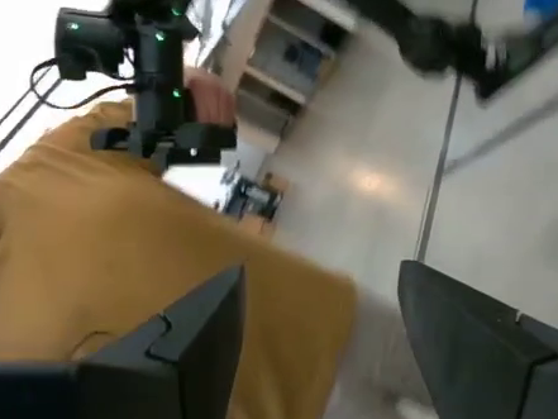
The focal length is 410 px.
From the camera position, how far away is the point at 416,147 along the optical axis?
119.21 inches

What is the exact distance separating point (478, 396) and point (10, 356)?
663 mm

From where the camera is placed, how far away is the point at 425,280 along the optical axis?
9.0 centimetres

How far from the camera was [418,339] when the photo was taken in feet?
0.31

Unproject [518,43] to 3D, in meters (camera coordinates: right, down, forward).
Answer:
(0.362, -0.251, 0.612)

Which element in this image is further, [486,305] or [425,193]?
[425,193]

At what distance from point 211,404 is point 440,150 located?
2.83 meters

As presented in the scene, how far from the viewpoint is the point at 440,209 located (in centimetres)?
230.9

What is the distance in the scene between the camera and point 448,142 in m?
2.61

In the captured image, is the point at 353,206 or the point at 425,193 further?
the point at 353,206

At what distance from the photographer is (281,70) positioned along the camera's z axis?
20.399 feet

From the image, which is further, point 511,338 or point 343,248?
point 343,248

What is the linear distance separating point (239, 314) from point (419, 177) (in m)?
2.84

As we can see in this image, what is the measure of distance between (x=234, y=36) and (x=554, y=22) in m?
6.05

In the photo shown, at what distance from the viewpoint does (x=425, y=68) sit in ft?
2.06

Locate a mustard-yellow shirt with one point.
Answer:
(128,268)

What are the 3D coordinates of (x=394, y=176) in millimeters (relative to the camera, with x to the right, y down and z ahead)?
(896, -256, 3180)

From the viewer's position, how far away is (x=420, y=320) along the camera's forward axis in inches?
3.60
